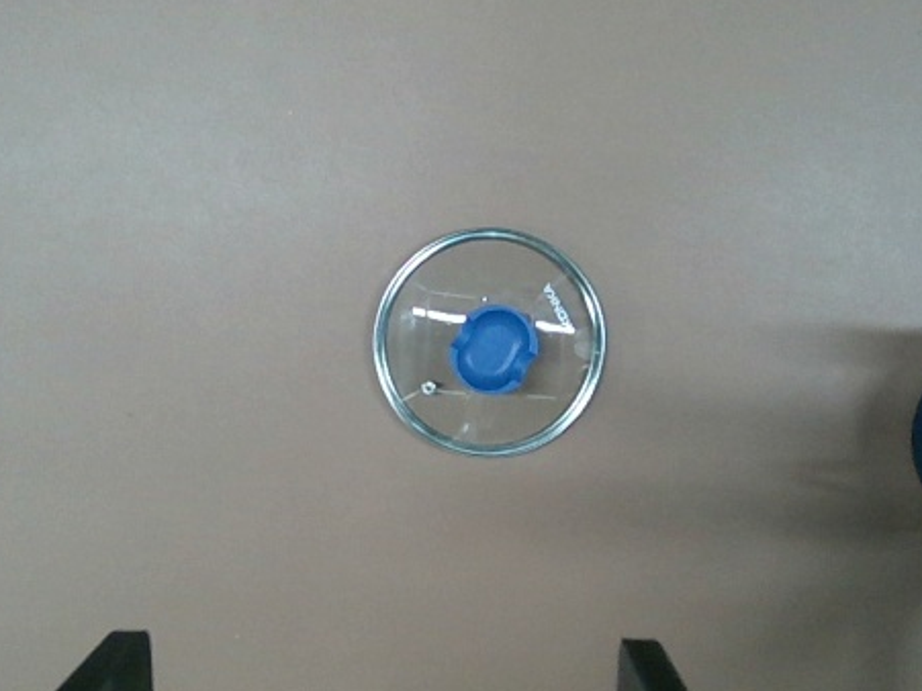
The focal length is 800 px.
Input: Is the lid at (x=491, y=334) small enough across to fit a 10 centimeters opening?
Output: no
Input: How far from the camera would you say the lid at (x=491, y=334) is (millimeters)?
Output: around 544 millimeters
